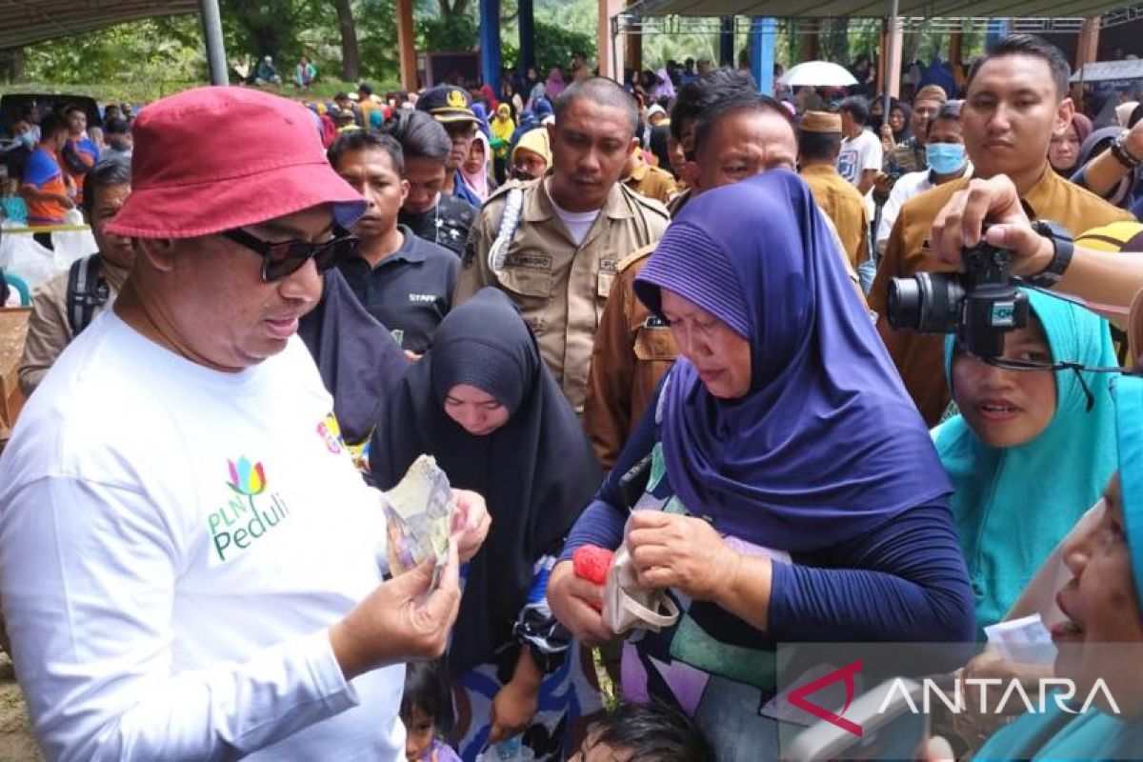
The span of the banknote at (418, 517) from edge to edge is 0.08 m.
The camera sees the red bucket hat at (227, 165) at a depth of 1.25 m.
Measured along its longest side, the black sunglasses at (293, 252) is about 0.15 m.
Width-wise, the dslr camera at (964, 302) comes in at 0.12 m.
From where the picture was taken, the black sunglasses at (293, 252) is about 1.30 m away.
